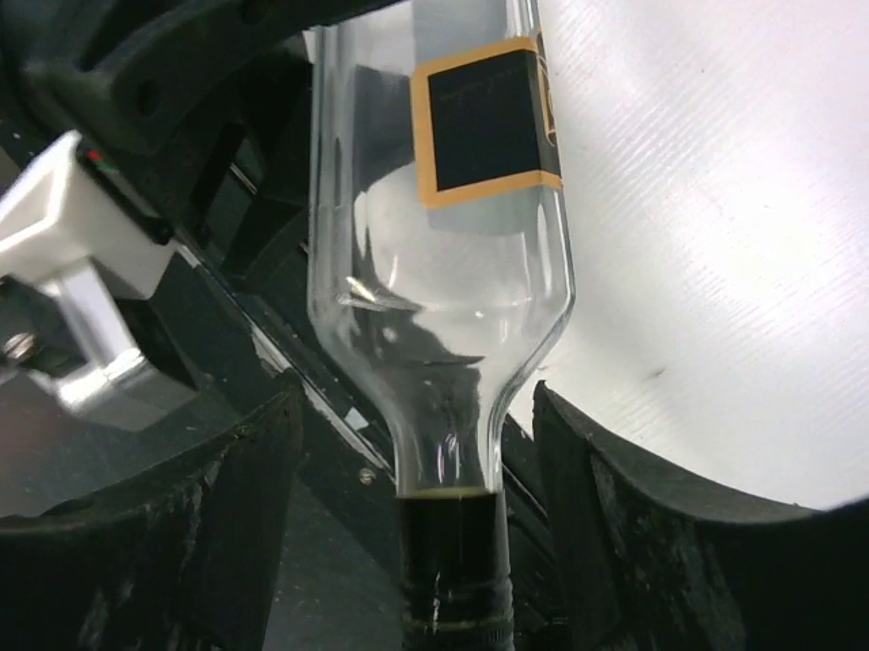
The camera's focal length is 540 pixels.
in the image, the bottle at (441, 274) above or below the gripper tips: Above.
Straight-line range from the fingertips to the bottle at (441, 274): 1.6 inches.
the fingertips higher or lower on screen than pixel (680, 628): Higher.
